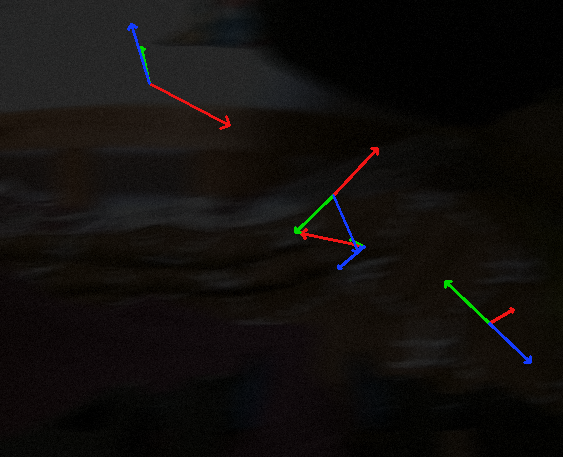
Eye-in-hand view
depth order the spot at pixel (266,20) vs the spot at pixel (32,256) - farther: the spot at pixel (32,256)
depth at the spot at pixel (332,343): 20.0 cm
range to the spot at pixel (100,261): 27.6 cm
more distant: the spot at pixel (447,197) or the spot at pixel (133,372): the spot at pixel (447,197)
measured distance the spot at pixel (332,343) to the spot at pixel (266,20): 21.2 cm
